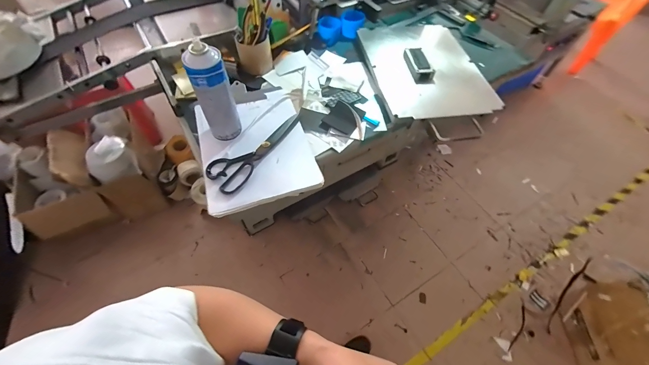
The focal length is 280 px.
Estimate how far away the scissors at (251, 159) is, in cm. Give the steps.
Opposite edges: (205, 173), (299, 121)
True size parallel to the image plane ≈ 23.0 cm
Apparent size = √((299 - 205)² + (173 - 121)²) = 107 px
Depth = focal length × true size / apparent size = 280 × 23.0 / 107 = 60.2 cm
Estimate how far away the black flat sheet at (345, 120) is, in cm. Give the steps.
Opposite edges: (326, 114), (356, 127)
True size parallel to the image plane ≈ 7.7 cm
Apparent size = √((356 - 326)² + (127 - 114)²) = 33 px
Depth = focal length × true size / apparent size = 280 × 7.7 / 33 = 65.3 cm
